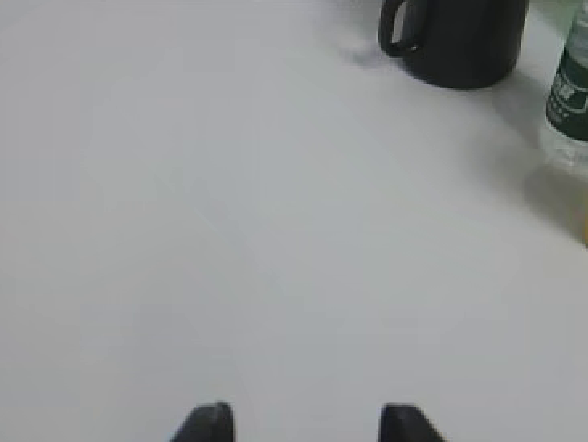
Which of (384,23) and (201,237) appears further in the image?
(384,23)

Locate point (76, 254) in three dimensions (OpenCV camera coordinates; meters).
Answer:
(-0.128, 0.020, 0.464)

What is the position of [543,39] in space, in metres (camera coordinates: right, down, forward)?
(0.200, -0.145, 0.645)

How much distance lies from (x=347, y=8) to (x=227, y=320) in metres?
0.35

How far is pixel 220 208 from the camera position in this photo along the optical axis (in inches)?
19.51

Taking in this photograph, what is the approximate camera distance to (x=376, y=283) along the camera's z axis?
453 millimetres

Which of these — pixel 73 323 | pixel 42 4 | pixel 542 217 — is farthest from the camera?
pixel 42 4

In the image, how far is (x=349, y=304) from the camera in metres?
0.44

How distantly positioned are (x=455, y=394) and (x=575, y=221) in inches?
6.27

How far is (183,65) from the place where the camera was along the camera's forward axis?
610 millimetres

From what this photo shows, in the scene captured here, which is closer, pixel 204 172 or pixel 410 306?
pixel 410 306

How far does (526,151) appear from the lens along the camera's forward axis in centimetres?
54.4

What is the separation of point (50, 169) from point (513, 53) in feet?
1.13

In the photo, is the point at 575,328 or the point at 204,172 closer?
the point at 575,328

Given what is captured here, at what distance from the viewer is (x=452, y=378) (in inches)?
16.00

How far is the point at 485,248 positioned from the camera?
0.48 m

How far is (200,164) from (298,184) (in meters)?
0.07

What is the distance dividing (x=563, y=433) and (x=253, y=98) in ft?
1.04

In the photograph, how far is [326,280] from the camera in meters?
0.45

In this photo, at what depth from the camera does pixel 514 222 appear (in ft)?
1.62

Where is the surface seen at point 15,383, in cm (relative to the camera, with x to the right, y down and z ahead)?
(-14.1, 8.2, 39.9)

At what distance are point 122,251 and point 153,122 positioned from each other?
125 mm

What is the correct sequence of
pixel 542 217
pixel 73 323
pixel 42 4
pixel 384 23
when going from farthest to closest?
pixel 42 4, pixel 384 23, pixel 542 217, pixel 73 323
